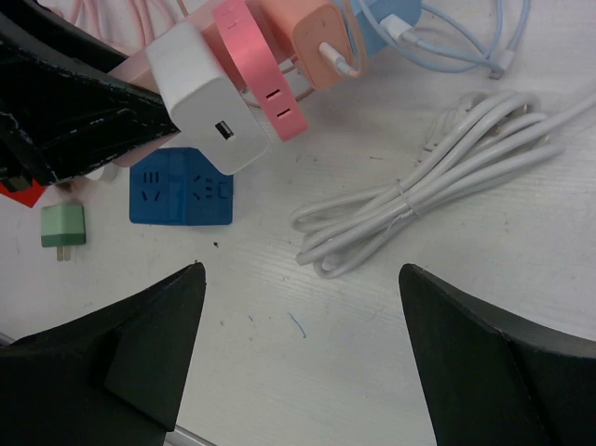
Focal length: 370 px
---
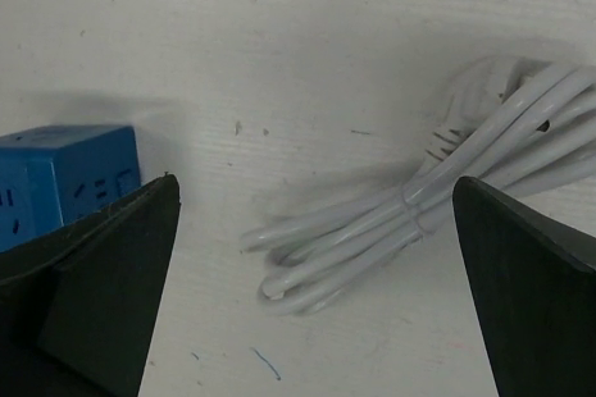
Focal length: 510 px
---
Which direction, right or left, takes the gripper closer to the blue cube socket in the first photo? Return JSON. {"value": "left"}
